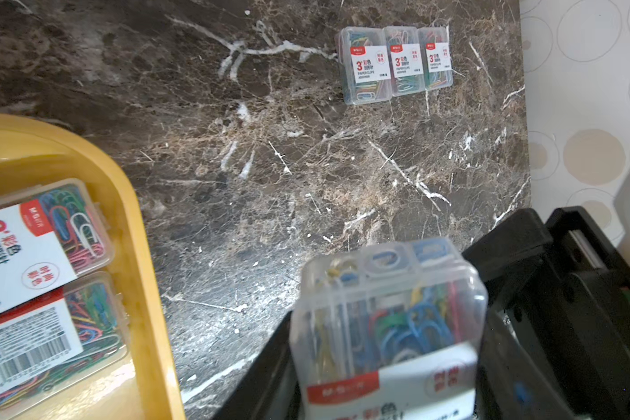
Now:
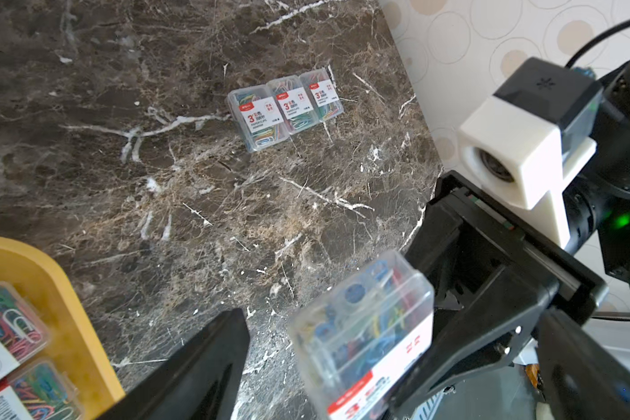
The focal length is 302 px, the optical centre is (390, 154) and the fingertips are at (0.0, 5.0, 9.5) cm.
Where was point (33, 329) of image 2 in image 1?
[98, 240]
